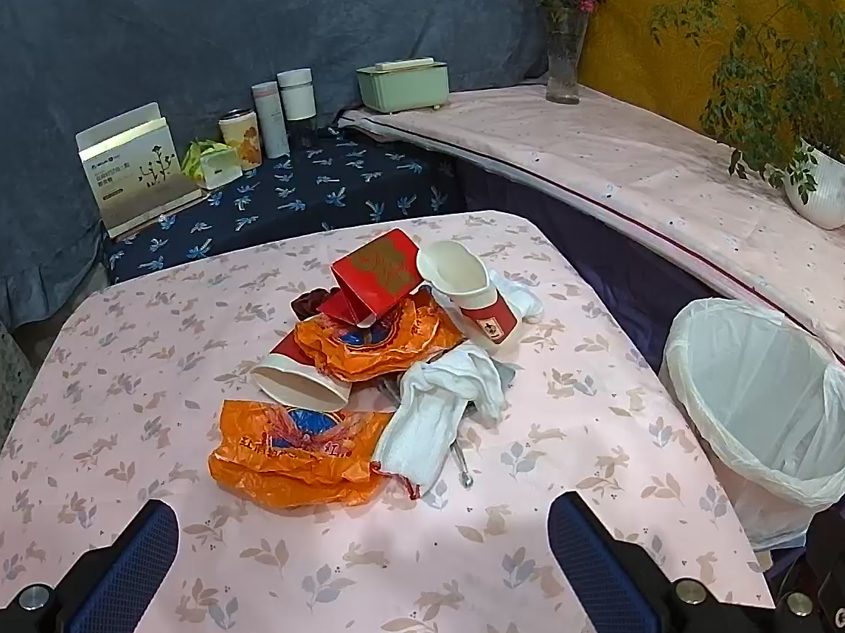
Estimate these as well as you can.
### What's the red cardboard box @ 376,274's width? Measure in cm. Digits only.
5.5

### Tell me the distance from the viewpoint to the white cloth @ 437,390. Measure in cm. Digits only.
30.9

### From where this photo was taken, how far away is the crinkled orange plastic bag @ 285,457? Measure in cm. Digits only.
32.9

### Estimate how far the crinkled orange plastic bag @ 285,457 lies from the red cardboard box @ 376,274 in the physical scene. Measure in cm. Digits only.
15.8

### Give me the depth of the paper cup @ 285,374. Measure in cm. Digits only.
37.1

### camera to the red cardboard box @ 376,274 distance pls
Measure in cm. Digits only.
35.5

